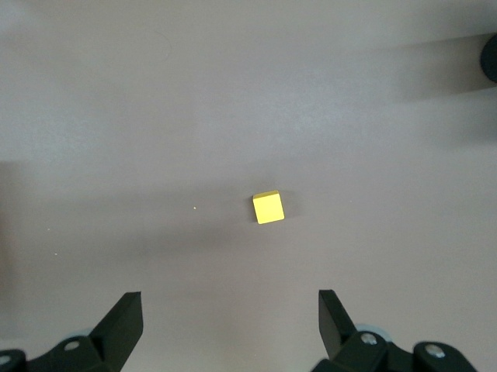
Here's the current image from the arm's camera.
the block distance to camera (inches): 22.0
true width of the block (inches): 1.9
